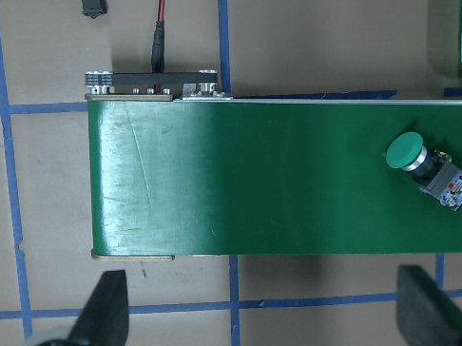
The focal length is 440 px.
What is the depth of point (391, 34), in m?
0.47
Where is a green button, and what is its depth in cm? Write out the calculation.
Location: (404, 150)
Endpoints: (389, 165), (419, 135)
Span in the image = sqrt((419 - 389)^2 + (165 - 135)^2) = 42 px
Real span ≈ 3.9 cm
Depth = focal length * real span / span in the image = 440 * 3.9 / 42 = 40.9 cm
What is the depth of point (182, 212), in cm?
41.9
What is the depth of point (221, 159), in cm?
41.4
